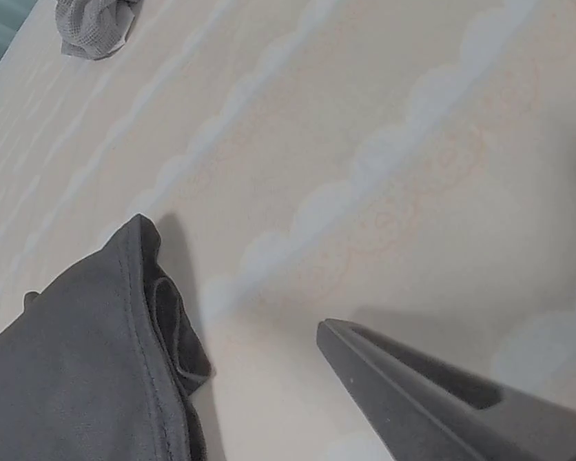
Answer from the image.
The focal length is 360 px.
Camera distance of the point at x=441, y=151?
118 millimeters
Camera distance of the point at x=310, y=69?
153 millimeters
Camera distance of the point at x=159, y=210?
183 millimeters
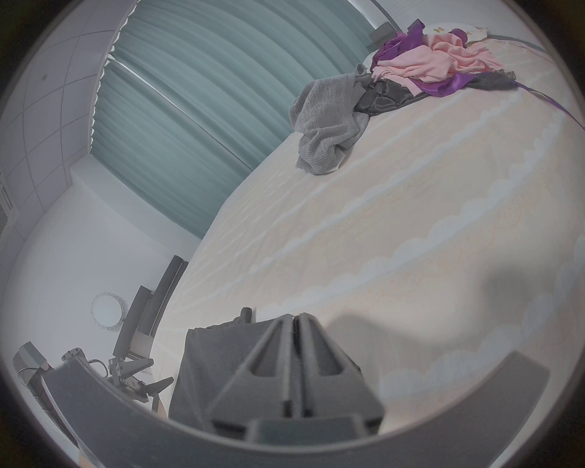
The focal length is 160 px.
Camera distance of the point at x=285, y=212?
271 millimeters
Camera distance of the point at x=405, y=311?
76 millimeters
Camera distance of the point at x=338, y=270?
129 millimeters
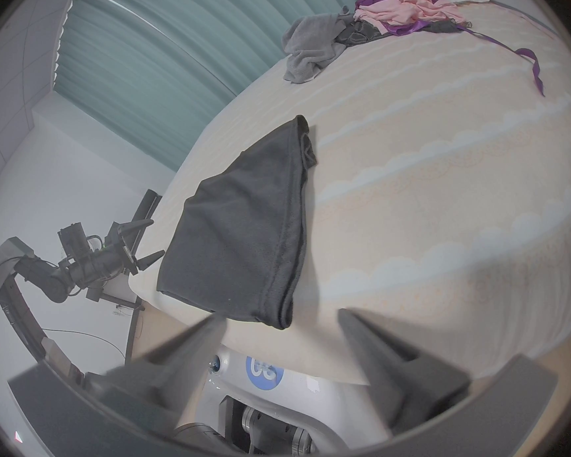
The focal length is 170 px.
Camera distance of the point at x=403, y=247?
88 millimeters
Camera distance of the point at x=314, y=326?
103 millimeters
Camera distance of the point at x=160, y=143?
1807 millimeters
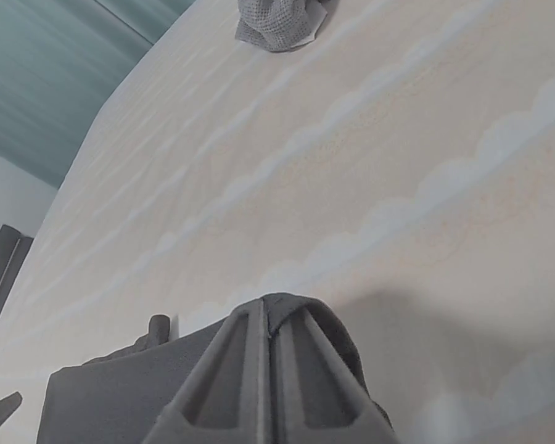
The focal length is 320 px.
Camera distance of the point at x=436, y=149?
124 millimeters
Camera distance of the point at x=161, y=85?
559 millimeters
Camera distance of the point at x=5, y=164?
1950 millimeters
